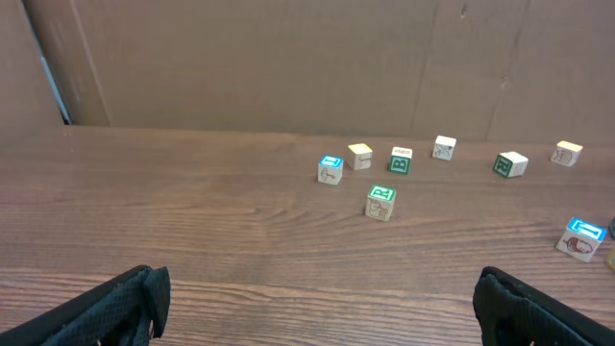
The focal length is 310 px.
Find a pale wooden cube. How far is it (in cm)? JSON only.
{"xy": [564, 158], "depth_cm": 52.1}
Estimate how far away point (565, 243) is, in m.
0.34
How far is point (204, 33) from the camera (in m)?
0.57
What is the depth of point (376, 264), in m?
0.33
